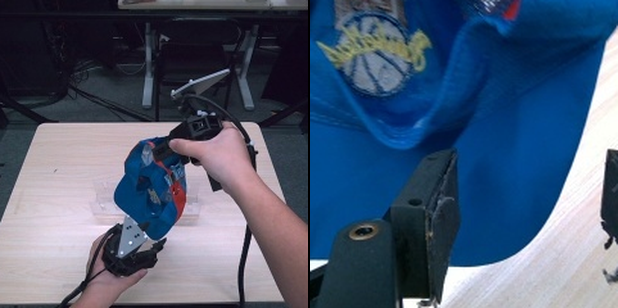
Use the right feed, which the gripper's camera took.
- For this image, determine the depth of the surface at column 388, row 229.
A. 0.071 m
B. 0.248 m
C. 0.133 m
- A
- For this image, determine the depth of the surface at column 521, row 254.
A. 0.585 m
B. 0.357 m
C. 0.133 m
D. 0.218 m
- D
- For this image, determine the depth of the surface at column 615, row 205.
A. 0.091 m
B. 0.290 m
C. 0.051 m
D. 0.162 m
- A
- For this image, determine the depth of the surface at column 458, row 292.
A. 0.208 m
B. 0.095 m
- A
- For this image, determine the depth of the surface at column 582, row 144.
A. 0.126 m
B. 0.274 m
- B
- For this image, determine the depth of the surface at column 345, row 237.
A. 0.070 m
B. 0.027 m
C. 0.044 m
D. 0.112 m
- A
